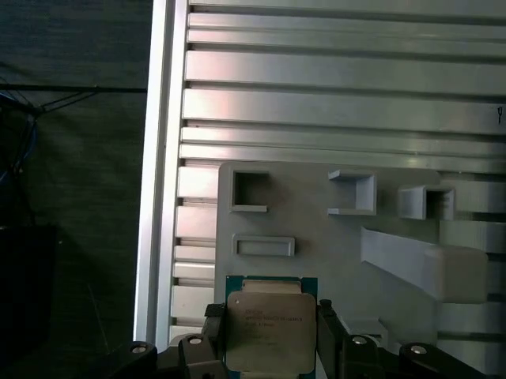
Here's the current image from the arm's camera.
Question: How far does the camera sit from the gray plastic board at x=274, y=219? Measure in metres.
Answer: 0.306

